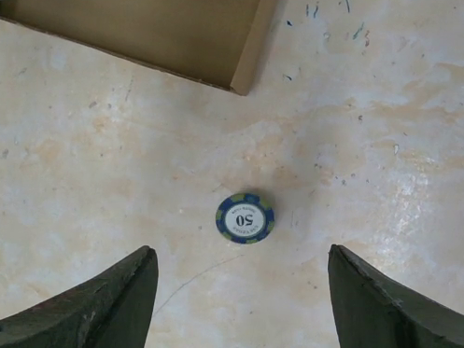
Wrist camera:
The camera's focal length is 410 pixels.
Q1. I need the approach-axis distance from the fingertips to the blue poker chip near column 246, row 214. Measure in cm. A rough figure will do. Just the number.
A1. 9

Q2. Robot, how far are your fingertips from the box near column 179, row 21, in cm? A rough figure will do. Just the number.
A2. 19

